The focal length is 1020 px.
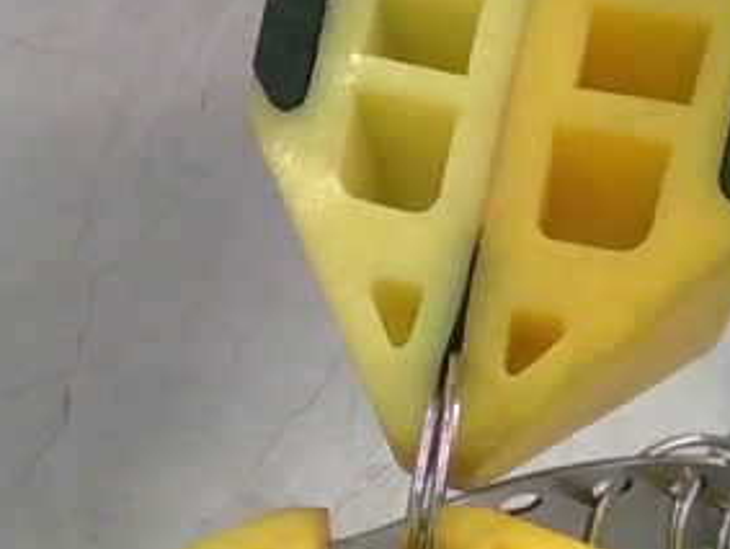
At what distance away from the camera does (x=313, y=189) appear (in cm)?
9.5

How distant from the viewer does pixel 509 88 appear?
9.1 centimetres

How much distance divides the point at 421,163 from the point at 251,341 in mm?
222

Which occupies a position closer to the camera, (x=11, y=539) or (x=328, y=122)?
(x=328, y=122)

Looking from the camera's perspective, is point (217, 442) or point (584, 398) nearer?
point (584, 398)

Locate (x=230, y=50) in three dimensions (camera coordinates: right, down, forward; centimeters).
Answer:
(-5.5, -9.3, 41.1)

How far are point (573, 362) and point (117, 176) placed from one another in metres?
0.293

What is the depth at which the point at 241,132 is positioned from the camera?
1.239 feet

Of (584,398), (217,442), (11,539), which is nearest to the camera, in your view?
(584,398)

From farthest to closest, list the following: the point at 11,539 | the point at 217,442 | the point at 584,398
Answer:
the point at 217,442, the point at 11,539, the point at 584,398

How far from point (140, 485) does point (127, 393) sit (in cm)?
3.1

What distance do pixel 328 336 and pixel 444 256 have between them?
0.228 metres

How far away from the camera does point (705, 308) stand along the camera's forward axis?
9.2 cm

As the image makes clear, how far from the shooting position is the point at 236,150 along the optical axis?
0.372 meters

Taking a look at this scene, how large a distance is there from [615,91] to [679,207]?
0.015 meters

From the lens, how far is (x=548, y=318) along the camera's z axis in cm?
9.1

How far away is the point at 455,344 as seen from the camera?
0.093 metres

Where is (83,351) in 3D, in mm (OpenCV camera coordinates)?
(-85, 23, 310)

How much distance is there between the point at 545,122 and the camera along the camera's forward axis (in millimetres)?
90

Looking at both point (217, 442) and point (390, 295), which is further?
point (217, 442)

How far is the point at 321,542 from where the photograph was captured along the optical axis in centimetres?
8.8

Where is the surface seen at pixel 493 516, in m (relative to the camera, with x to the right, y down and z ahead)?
(0.011, 0.021, 0.089)

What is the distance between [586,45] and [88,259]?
269 millimetres
